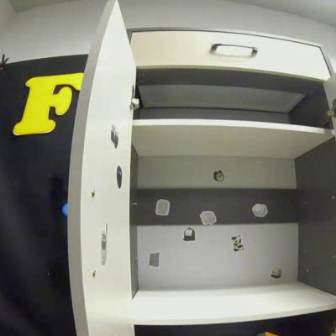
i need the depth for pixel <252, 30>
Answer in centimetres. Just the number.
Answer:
113.5
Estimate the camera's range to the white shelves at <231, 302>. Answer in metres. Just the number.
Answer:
0.556
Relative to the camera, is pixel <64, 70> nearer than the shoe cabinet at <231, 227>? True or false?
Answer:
False.
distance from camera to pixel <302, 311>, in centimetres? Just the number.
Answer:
45.3
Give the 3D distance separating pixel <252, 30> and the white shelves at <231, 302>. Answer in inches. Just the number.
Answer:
52.0
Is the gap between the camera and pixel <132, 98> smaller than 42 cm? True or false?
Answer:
False.
